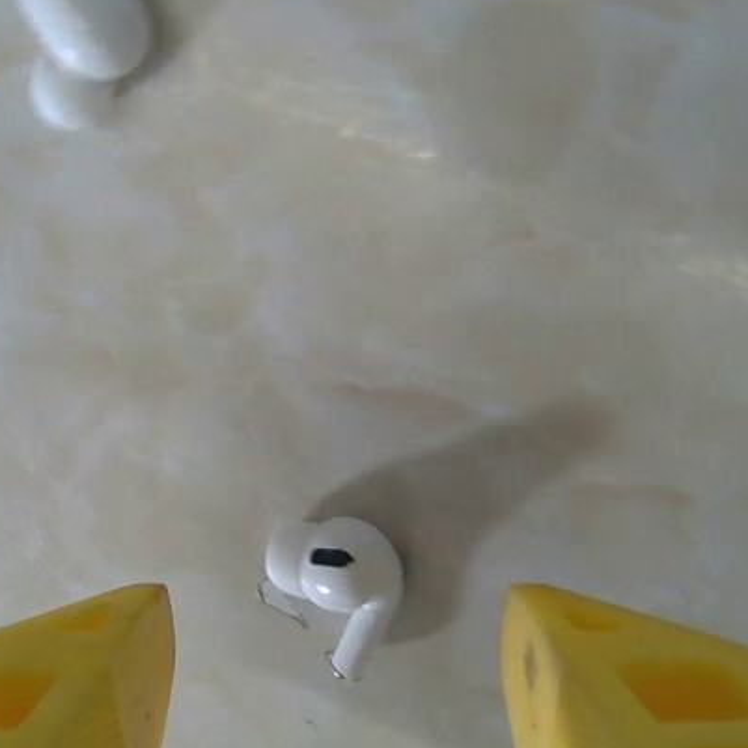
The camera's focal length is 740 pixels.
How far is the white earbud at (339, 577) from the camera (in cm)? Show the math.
True size ~ 2.6 cm
Edges: (296, 522), (383, 634)
Size in the image = sqrt((383 - 296)**2 + (634 - 522)**2) = 142 px
Distance = focal length * true size / size in the image = 740 * 2.6 / 142 = 13.5 cm
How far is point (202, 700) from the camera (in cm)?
14.7
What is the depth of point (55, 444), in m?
0.140
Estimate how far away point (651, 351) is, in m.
0.109
